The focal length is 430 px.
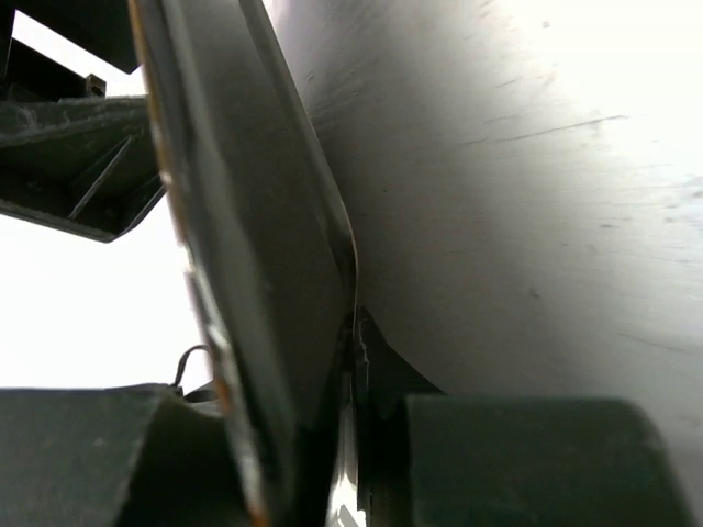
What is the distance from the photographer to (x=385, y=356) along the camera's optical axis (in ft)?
0.326

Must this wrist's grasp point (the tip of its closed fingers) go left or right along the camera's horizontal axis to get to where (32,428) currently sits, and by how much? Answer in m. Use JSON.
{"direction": "left", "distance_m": 0.017}

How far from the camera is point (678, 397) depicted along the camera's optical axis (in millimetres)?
63

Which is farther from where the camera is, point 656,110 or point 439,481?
point 656,110

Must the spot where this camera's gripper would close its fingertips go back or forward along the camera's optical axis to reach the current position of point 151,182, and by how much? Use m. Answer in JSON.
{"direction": "forward", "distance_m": 0.034}

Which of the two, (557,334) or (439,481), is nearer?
(439,481)

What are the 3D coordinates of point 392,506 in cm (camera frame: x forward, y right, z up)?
(4.3, 0.4, -2.4)

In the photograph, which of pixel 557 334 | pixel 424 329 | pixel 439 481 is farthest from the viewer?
pixel 424 329

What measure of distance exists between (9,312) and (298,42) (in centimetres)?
62.8

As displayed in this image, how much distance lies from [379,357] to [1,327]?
703mm

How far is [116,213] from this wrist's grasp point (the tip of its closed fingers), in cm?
11.3

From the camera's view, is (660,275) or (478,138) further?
(478,138)

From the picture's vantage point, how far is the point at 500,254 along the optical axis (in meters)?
0.093

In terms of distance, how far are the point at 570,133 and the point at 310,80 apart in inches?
5.15

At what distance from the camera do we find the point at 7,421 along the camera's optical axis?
31 millimetres

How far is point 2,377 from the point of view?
60.6 cm

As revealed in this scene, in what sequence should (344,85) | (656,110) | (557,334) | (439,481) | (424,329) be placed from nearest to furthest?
1. (439,481)
2. (656,110)
3. (557,334)
4. (424,329)
5. (344,85)

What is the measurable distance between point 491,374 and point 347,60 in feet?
0.366

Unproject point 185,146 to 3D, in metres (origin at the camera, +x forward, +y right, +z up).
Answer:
(0.062, -0.024, 0.018)

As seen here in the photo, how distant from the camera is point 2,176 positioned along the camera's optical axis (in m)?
0.151

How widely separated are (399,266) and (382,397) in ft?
0.212

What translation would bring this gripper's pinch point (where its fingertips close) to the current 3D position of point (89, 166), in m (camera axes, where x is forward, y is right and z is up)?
(0.015, -0.095, 0.057)

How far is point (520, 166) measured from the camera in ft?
0.279

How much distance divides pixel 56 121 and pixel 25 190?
0.107 feet

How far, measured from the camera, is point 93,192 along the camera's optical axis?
17.2 centimetres

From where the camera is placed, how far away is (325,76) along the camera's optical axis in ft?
0.539

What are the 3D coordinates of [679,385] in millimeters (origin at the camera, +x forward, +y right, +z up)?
(63, 49, -17)
